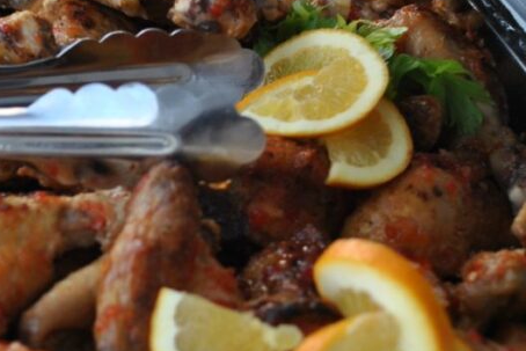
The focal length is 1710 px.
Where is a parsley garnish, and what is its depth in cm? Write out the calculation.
Position in the image: (399, 64)
Edges: (285, 16), (489, 104)
Size in the image = sqrt((489 - 285)^2 + (104 - 16)^2) = 222 px
Real size ≈ 9.3 cm
Depth = focal length * real size / size in the image = 1710 * 9.3 / 222 = 71.6 cm
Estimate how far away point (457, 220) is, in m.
0.667
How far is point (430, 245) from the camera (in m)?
0.660
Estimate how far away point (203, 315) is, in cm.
57.4
